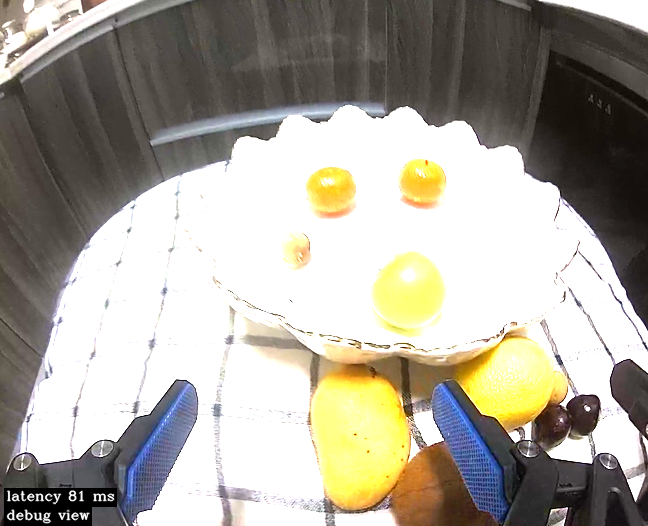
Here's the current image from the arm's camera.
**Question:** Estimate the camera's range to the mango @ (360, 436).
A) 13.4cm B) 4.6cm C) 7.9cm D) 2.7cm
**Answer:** A

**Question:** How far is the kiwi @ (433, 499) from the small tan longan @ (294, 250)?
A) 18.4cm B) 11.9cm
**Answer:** A

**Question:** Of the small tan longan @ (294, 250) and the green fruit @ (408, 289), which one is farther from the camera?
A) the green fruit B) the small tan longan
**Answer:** B

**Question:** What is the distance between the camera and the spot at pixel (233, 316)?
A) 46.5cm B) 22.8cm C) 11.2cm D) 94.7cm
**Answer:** B

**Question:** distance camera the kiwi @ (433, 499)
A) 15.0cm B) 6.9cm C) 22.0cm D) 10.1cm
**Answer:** D

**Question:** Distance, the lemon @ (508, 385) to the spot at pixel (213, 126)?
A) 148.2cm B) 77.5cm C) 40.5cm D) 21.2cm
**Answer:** B

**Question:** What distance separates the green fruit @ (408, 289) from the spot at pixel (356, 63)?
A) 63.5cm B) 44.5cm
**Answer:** A

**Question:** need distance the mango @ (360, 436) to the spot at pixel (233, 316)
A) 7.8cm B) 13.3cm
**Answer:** B

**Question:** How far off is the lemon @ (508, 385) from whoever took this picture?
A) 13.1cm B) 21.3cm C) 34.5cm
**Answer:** A

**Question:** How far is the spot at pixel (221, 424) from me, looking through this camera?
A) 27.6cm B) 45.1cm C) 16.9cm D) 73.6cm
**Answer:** C

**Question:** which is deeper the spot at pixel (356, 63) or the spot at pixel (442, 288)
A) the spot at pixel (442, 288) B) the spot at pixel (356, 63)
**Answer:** B

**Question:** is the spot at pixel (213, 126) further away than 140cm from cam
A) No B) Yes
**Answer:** A

